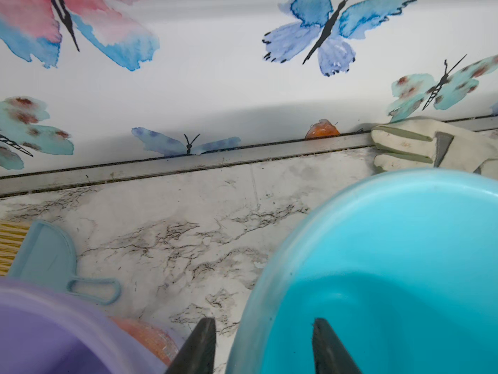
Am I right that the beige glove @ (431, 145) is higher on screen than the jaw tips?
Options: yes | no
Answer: yes
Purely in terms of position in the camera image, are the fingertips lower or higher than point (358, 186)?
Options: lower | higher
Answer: lower
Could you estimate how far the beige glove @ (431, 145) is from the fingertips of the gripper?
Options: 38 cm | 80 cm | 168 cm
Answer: 38 cm
